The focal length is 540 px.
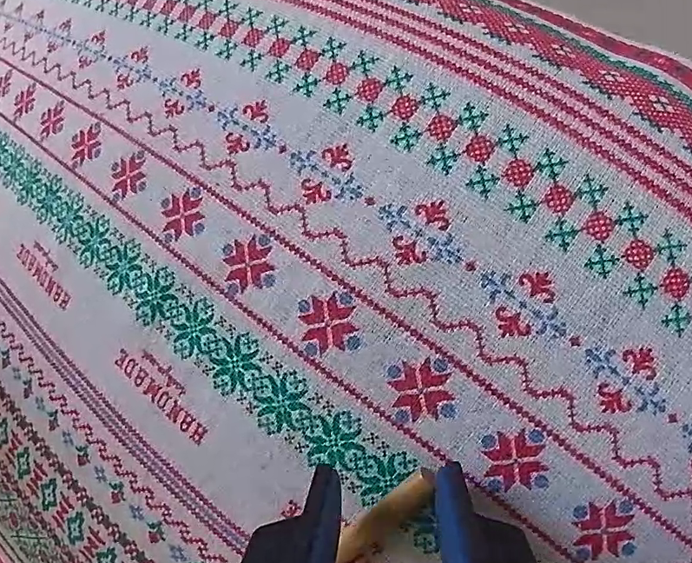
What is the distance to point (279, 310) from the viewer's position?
0.470ft

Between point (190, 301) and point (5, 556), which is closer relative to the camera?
point (190, 301)

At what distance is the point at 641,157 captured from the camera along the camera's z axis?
4.45 inches

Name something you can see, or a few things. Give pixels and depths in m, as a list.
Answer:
- cloth (573, 168): 0.119 m

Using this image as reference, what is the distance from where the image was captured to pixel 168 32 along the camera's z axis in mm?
168

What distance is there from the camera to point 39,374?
6.95 inches

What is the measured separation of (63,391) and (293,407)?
93 mm

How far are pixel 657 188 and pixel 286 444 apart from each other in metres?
0.116

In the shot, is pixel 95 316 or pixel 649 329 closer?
pixel 649 329

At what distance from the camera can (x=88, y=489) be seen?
164 mm

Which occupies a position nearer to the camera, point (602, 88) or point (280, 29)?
point (602, 88)

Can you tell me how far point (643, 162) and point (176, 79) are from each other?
142 millimetres

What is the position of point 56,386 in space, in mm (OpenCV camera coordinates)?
(-107, 35, 173)

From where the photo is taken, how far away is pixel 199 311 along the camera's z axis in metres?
0.152

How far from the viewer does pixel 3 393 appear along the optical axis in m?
0.185

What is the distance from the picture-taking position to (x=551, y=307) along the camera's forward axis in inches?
4.68

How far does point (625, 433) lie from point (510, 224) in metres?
0.057

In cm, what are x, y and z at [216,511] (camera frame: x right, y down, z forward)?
(-4.0, 6.7, 14.6)
